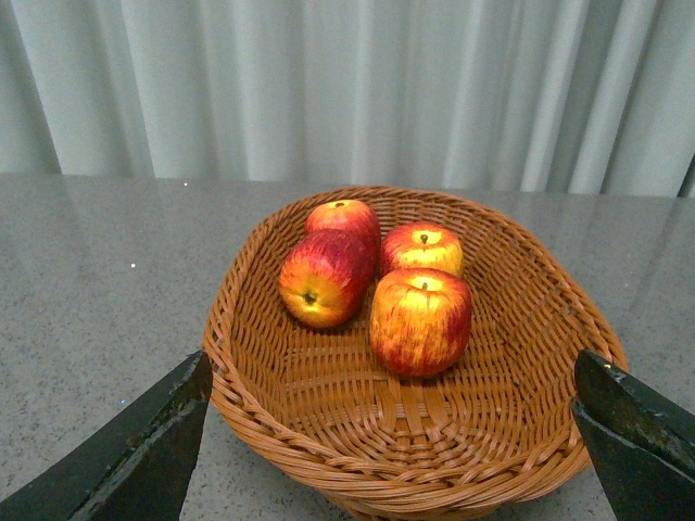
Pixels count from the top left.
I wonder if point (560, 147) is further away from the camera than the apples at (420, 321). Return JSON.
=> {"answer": true}
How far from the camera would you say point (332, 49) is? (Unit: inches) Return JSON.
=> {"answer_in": 23.6}
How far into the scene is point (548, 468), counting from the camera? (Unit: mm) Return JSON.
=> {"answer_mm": 168}
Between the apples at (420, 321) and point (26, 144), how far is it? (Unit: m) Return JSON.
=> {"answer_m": 0.722}
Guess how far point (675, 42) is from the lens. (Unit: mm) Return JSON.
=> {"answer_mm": 560}
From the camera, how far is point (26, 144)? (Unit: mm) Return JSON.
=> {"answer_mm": 672}
